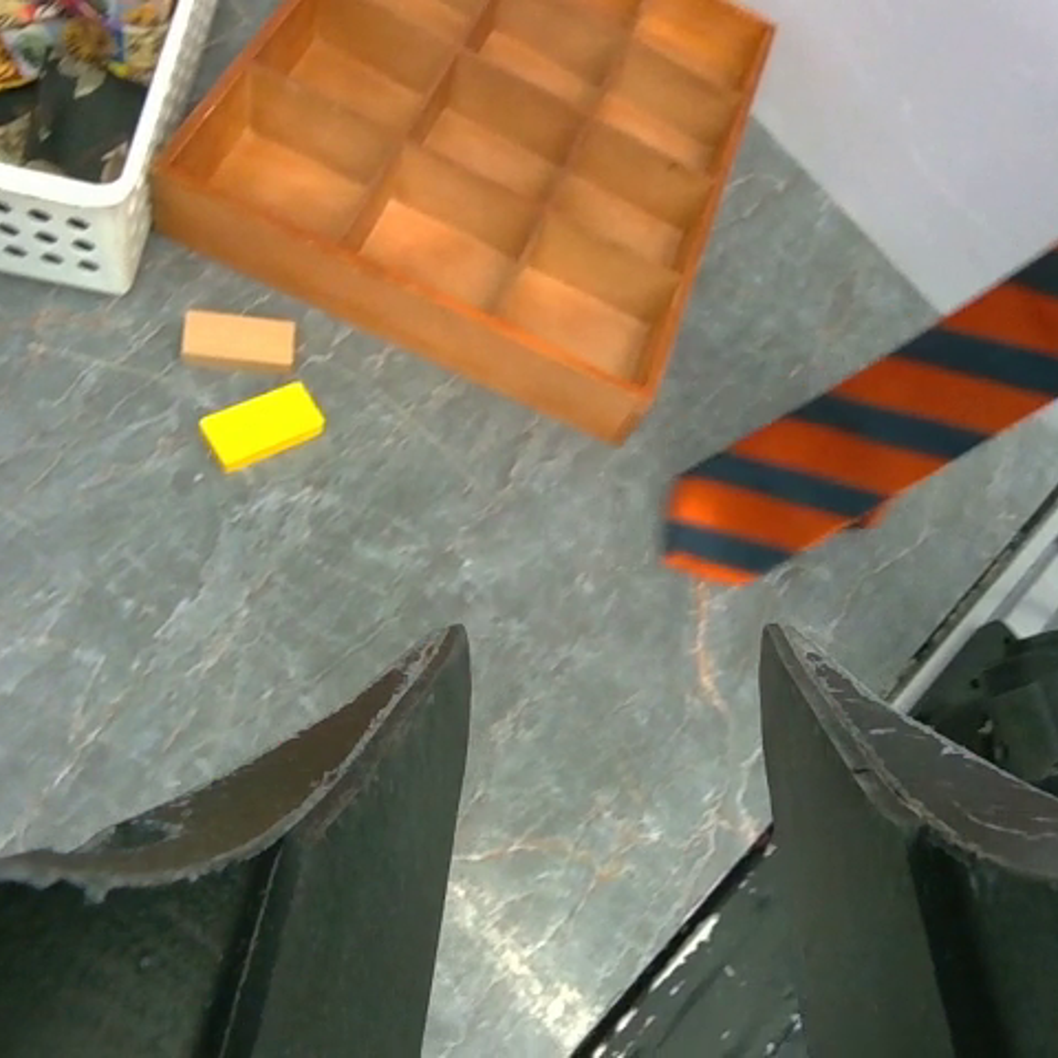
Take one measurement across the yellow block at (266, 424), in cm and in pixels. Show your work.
Actual size ≈ 5.0 cm
Edge pixels: (212, 446), (315, 405)
Size in the image = √((315 - 212)² + (446 - 405)²) = 111 px
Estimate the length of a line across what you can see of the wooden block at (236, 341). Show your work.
Actual size ≈ 5.0 cm
Edge pixels: (183, 337), (295, 346)
Size in the image = √((295 - 183)² + (346 - 337)²) = 112 px
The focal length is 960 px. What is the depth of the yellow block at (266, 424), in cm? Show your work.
Depth = focal length · actual size / size in the image = 960 · 5.0 / 111 = 43.2 cm
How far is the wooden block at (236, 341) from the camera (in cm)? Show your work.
Depth = focal length · actual size / size in the image = 960 · 5.0 / 112 = 42.9 cm
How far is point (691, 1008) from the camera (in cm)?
41.4
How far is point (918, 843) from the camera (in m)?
0.071
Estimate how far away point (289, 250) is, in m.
0.458
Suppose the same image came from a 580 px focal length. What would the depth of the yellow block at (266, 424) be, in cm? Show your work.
Depth = focal length · actual size / size in the image = 580 · 5.0 / 111 = 26.1 cm
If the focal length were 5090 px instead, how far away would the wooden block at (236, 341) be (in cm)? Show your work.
Depth = focal length · actual size / size in the image = 5090 · 5.0 / 112 = 227.2 cm
